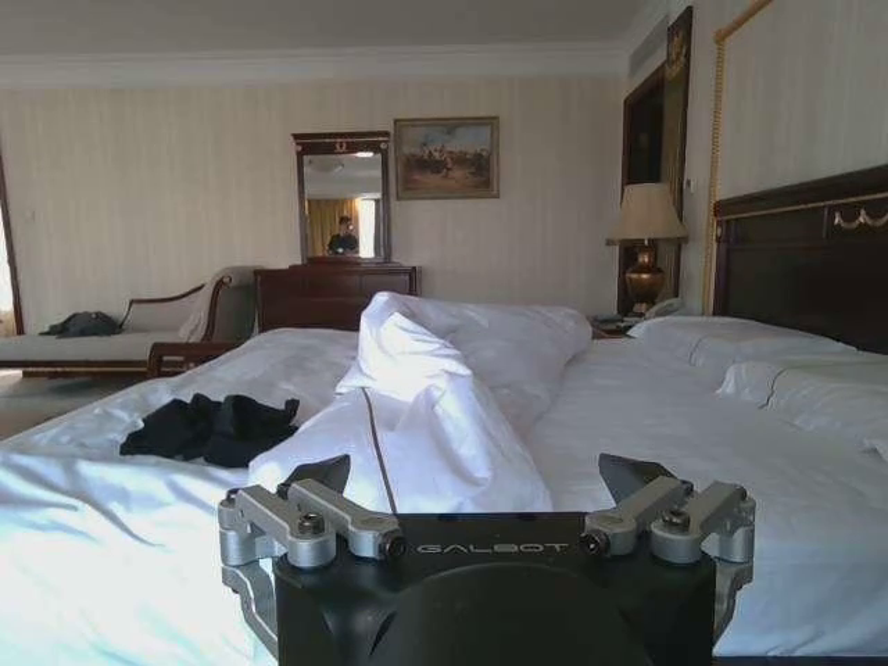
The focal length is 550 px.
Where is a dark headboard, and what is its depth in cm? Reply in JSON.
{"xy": [802, 249], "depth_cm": 191.1}
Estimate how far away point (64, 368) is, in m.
3.763
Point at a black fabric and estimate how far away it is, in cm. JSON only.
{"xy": [226, 433], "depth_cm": 91.0}
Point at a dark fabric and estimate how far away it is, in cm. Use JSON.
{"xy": [81, 325], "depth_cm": 406.3}
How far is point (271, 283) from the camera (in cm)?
387.2
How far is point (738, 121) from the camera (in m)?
2.422
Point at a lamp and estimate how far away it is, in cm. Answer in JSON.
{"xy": [648, 218], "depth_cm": 286.3}
